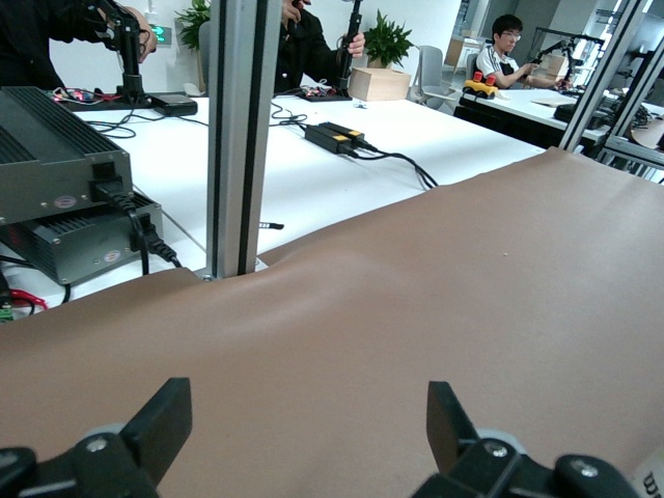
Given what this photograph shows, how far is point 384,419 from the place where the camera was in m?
0.321

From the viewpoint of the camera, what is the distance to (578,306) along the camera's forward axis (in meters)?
0.511

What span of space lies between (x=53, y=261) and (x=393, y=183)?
574 mm

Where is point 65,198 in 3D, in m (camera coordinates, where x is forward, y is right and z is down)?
(0.380, -0.257, -0.052)

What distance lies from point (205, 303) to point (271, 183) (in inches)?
13.65

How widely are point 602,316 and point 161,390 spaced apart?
0.537 m

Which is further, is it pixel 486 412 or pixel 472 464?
pixel 486 412

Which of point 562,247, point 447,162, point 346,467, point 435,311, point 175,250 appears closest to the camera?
point 346,467

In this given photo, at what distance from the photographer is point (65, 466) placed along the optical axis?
10.1cm

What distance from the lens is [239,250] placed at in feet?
1.327

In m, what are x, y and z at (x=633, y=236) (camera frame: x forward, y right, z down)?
(0.753, 0.564, -0.033)

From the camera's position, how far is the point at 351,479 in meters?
0.275

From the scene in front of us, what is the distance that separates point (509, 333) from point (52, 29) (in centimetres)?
130.2

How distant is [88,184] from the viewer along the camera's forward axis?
389 mm

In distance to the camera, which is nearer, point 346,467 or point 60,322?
point 346,467

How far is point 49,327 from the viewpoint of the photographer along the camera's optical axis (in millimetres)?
332

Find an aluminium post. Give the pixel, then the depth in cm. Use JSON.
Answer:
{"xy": [239, 135], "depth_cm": 33.5}

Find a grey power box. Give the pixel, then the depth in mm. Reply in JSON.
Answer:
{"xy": [62, 156], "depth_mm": 372}

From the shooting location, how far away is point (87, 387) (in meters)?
0.297
